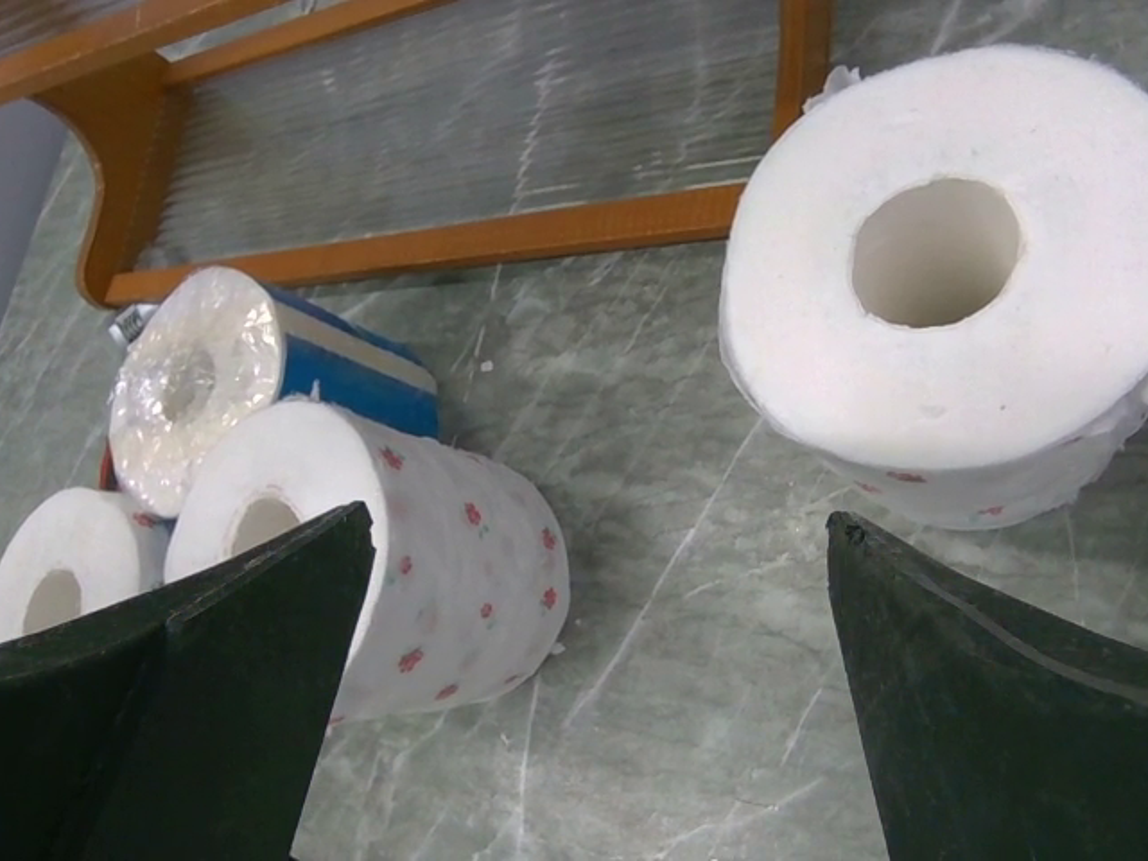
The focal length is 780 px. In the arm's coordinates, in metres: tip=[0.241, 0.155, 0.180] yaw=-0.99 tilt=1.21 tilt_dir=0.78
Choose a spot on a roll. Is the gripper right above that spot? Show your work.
Roll: at (969, 252)
Going straight down, the gripper lands at: (820, 590)
Gap right in the picture ≈ 0.070 m
Gap up in the picture ≈ 0.077 m
Picture right, in the arm's axes = (cos(yaw), sin(yaw)) = (cos(-0.99), sin(-0.99)) = (0.549, -0.836)
Picture up, in the arm's axes = (-sin(yaw), cos(yaw)) = (0.836, 0.549)
Move = gap right · picture right + gap up · picture up = 0.070 · (0.549, -0.836) + 0.077 · (0.836, 0.549) = (0.103, -0.016) m
Goal = tip + move = (0.241, 0.155) + (0.103, -0.016) = (0.344, 0.139) m
Distance to move = √(0.103² + (-0.016)²) = 0.104 m
Lined up (within 0.02 m)? 0.104 ≥ 0.02, so no
